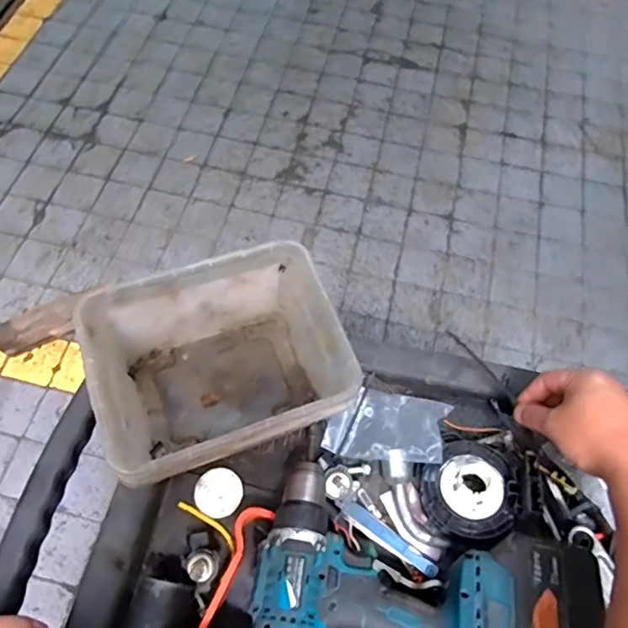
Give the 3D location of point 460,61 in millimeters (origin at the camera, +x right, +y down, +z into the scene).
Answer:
(645, -1107, 2328)

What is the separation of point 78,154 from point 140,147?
227 millimetres

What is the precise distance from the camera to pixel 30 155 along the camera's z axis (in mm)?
2007

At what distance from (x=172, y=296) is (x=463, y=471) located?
0.311 m

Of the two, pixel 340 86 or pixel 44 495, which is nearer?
pixel 44 495

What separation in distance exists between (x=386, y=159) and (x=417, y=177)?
14.1 cm

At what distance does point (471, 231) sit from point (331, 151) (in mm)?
616

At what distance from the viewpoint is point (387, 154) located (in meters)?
2.051

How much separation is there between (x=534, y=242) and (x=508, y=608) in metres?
1.696

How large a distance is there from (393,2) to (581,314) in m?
1.736

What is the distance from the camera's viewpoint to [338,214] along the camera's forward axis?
1.944 meters

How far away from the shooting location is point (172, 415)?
0.516 m

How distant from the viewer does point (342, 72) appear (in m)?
2.277

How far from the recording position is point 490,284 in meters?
1.786

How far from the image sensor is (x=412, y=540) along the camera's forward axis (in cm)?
50.0

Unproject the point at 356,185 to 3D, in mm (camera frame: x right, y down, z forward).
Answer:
(158, -478, 1972)

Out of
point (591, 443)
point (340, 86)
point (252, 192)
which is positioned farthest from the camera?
point (340, 86)

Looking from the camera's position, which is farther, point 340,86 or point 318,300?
point 340,86

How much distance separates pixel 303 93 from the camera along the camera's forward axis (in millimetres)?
2197

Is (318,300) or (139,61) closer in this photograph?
(318,300)

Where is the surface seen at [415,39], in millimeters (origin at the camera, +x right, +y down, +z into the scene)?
(460, -1245, 2402)

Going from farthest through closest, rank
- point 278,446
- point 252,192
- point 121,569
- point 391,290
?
point 252,192 → point 391,290 → point 278,446 → point 121,569

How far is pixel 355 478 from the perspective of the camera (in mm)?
527
